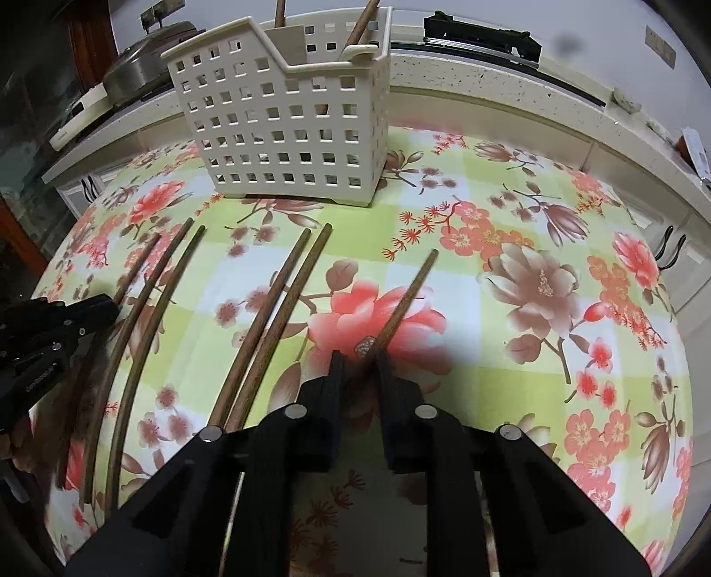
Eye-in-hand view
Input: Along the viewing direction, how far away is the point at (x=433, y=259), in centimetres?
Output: 16.7 cm
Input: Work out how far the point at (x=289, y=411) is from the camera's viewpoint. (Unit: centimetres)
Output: 7.8 cm
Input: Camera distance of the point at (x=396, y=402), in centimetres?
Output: 8.5 cm
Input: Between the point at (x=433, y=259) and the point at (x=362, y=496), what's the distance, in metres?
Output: 0.139 m
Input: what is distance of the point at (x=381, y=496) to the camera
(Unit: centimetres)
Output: 9.6 cm
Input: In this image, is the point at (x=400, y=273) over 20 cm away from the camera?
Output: no
